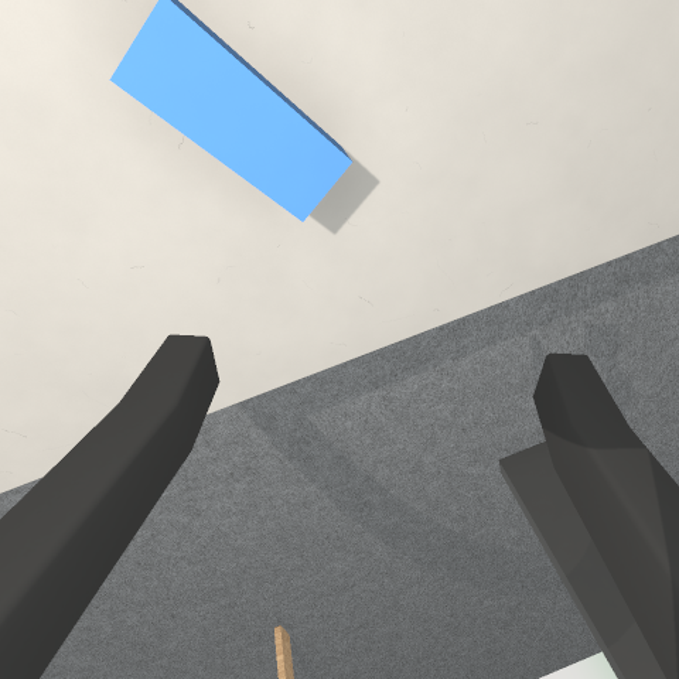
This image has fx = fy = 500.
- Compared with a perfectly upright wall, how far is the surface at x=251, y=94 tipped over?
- Approx. 90°.
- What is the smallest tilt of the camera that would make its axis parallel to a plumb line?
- Approx. 37°.
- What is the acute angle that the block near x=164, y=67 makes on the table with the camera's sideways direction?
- Approx. 41°.
